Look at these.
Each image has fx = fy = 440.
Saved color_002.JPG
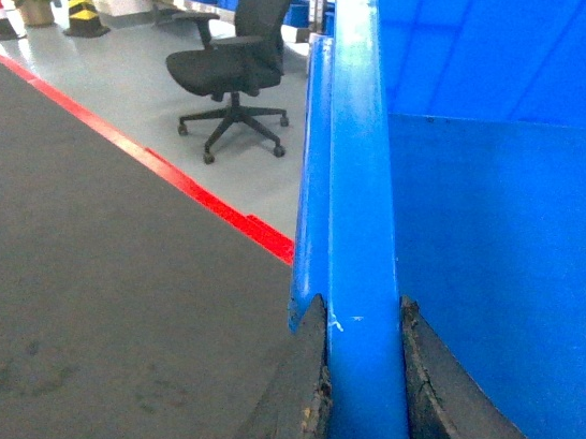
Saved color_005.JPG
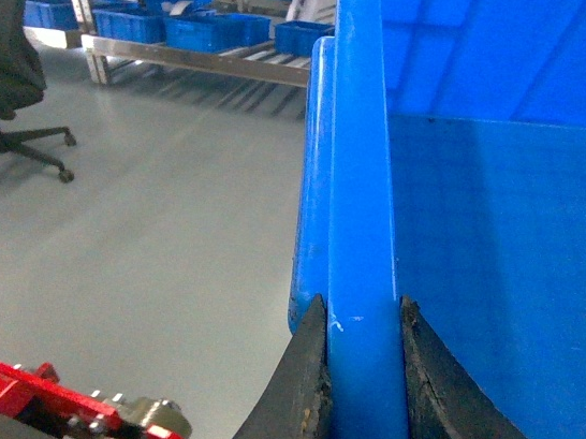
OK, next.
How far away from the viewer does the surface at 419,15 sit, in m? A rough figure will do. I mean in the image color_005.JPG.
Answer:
around 0.24m
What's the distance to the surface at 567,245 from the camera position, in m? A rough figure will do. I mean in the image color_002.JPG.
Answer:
around 0.27m
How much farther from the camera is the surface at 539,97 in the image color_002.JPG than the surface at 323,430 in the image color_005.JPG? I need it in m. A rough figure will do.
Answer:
0.22m
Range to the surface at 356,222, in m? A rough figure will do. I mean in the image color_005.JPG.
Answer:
around 0.10m
